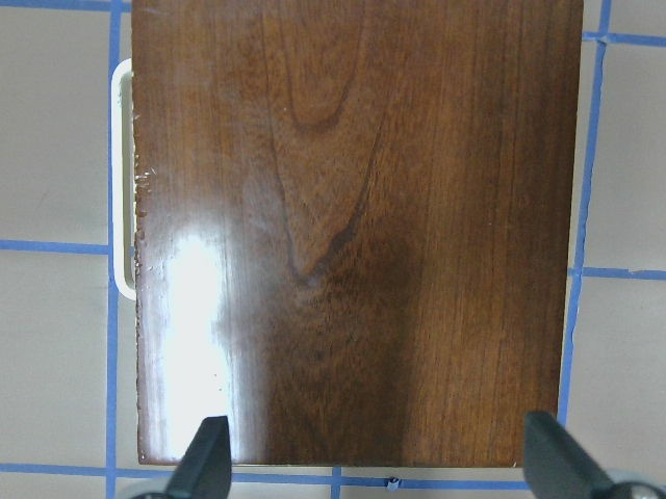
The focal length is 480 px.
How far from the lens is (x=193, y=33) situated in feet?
0.90

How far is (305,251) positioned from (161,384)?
0.395ft

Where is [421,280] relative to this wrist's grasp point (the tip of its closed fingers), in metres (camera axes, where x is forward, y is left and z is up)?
(0.132, -0.040, 0.040)

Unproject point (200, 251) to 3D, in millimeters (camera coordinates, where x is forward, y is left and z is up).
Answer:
(287, 80, 0)

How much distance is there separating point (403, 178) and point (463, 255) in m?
0.06

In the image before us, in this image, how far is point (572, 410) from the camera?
529mm

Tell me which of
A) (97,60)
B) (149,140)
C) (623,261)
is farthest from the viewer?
(623,261)

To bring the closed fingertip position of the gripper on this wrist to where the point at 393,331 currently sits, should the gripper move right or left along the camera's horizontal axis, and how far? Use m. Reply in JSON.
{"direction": "right", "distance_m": 0.023}

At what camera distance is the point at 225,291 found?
0.951ft

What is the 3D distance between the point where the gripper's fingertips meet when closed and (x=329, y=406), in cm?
14.7

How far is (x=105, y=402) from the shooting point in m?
0.52

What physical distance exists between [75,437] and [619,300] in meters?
0.60

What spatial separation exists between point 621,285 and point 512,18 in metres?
0.36

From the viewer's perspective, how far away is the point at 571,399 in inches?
20.77

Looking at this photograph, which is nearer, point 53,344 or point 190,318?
point 190,318

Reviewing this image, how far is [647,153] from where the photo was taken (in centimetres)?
50.5

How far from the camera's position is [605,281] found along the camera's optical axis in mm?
516

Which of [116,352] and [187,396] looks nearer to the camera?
[187,396]

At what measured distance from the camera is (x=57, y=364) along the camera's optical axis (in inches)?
20.06

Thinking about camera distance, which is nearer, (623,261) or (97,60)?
(97,60)

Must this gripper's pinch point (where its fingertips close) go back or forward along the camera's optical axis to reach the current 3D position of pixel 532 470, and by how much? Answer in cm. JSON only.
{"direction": "back", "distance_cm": 2.0}

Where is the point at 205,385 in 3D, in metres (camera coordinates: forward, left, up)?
(0.297, 0.080, -0.082)

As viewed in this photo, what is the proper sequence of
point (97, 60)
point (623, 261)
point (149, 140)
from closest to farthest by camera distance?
point (149, 140) < point (97, 60) < point (623, 261)

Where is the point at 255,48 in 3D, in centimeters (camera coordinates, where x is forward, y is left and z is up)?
(27.6, 4.6, 11.6)

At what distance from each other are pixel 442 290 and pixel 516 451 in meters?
0.12

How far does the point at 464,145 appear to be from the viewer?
284mm

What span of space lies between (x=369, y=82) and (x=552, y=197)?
0.13 m
